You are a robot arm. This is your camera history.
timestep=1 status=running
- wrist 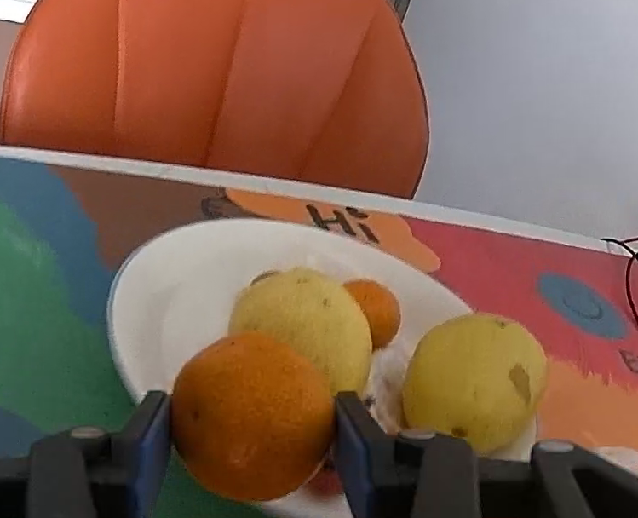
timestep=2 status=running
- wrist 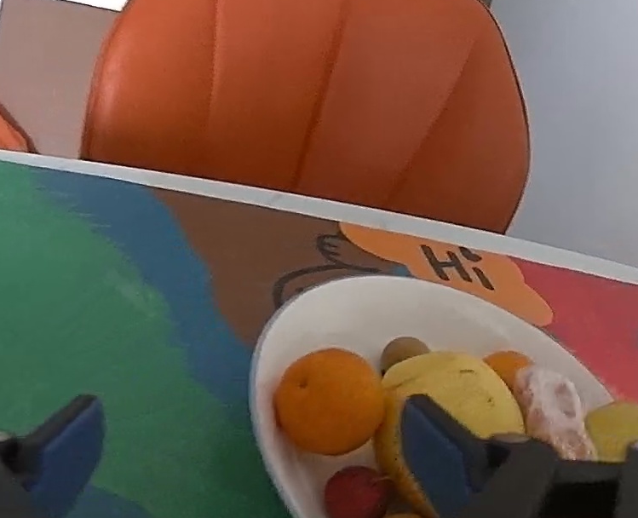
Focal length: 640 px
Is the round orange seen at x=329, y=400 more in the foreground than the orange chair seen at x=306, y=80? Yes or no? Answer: Yes.
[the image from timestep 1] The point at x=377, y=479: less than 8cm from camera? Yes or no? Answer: No.
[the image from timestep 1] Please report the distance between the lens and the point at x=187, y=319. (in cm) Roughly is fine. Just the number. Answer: 29
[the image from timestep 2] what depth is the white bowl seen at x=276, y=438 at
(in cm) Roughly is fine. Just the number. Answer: 22
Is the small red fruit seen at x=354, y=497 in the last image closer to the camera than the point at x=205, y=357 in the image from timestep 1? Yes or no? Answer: No.
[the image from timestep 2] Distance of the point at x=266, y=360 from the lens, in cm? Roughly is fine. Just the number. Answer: 24
